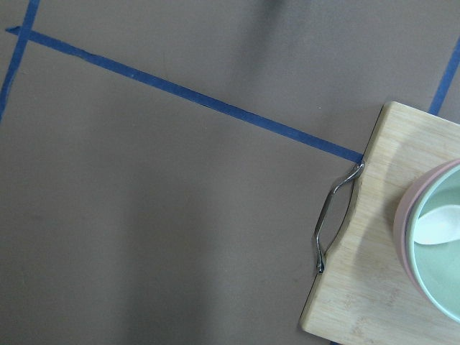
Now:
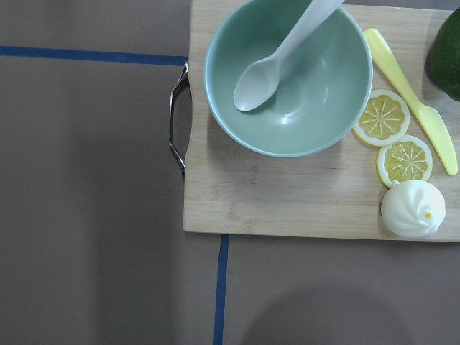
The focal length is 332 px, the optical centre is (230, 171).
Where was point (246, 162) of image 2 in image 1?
[389, 283]
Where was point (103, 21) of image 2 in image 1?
[286, 90]
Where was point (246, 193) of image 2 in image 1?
[378, 313]
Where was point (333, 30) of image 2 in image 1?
out of view
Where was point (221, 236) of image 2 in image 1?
[333, 342]
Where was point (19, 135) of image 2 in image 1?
[162, 180]
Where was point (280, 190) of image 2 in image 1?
[413, 320]
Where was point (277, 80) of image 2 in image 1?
out of view
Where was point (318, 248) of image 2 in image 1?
out of view
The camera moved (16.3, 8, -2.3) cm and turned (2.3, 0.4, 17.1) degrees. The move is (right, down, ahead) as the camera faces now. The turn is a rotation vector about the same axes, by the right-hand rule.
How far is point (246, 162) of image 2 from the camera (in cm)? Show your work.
In image 1: (389, 283)
Lens distortion: small
Without the rotation = (389, 283) rotated by (-2.3, -0.4, -17.1) degrees = (416, 245)
Shift in x = 416 − 246 = 170 px
Pixels from centre = 416 − 230 = 186 px
Depth = (focal length × move right − pixels from centre × move ahead) ÷ shift = (332 × 16.3 − 186 × (-2.3)) ÷ 170 = (5411.6 − (-427.8)) ÷ 170 = 5839.4 ÷ 170 = 34.3 cm
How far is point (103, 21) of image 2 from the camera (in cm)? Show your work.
In image 1: (286, 90)
Lens distortion: small
Without the rotation = (286, 90) rotated by (-2.3, -0.4, -17.1) degrees = (259, 92)
Shift in x = 259 − 103 = 156 px
Pixels from centre = 259 − 230 = 29 px
Depth = (focal length × move right − pixels from centre × move ahead) ÷ shift = (332 × 16.3 − 29 × (-2.3)) ÷ 156 = (5411.6 − (-66.7)) ÷ 156 = 5478.3 ÷ 156 = 35.1 cm
